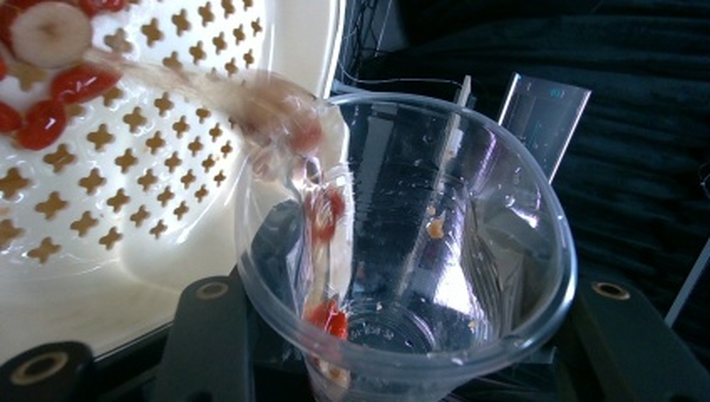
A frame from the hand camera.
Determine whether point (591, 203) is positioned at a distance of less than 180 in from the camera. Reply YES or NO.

YES

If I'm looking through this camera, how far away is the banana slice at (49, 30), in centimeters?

7.9

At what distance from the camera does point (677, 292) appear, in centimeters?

205.2

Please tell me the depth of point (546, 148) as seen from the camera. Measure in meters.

1.784

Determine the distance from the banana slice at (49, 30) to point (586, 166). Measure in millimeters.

2313

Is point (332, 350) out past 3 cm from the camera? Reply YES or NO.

YES

